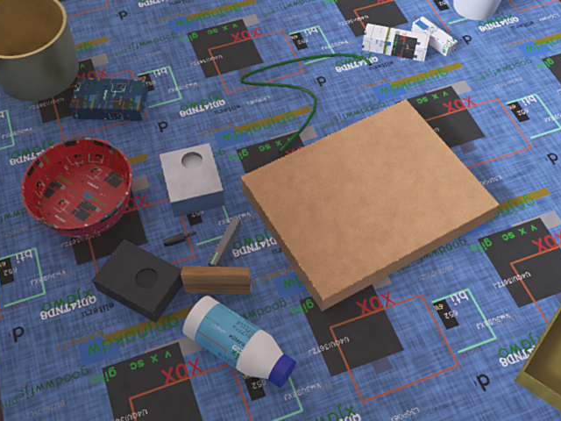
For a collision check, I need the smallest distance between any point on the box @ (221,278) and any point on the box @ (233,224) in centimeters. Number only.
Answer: 1.5
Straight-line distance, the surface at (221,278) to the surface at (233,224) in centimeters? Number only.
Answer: 8.0
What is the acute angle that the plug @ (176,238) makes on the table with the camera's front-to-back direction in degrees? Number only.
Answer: 69
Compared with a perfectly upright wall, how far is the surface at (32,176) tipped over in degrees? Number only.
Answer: 14
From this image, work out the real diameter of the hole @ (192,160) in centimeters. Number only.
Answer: 2.5
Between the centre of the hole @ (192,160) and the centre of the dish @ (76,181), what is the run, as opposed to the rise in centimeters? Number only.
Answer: 13.0
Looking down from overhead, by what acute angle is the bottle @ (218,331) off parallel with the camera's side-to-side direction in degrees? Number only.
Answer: 34
